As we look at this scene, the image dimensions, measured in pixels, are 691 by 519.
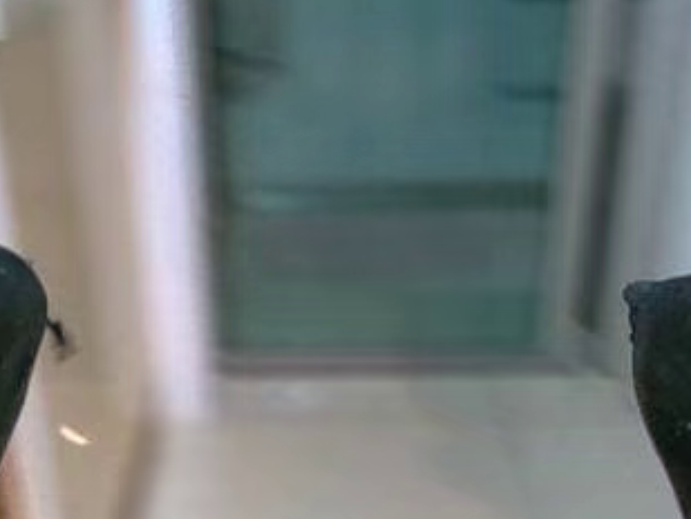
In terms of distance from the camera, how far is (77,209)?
0.895 meters

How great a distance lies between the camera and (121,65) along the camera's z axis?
3.434 ft

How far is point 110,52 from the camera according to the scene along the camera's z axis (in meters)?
0.999

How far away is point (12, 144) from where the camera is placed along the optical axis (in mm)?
717

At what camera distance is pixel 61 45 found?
835 mm
